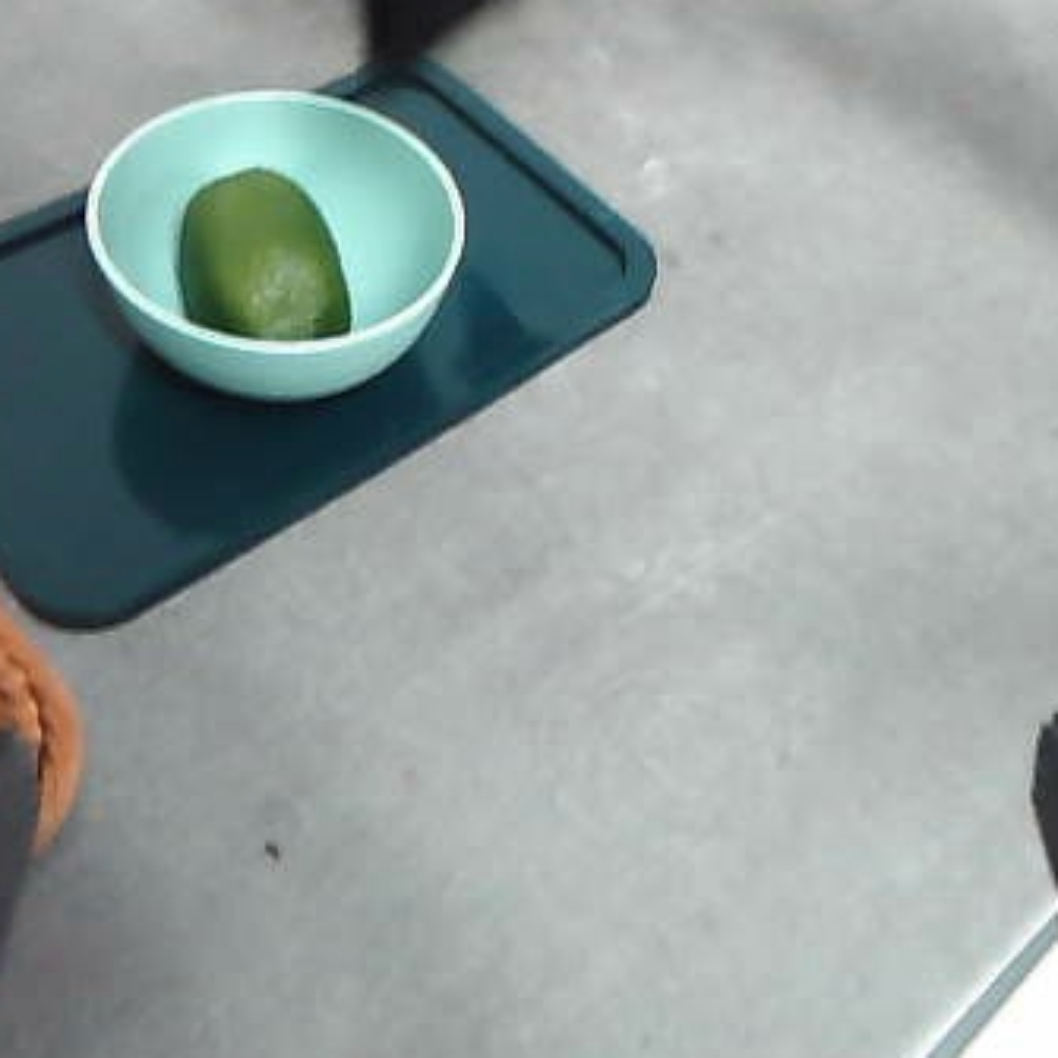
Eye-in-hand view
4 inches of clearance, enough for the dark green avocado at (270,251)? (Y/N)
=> Y
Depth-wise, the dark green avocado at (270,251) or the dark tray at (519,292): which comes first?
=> the dark green avocado
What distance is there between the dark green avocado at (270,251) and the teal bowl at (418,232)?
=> 2.2 inches
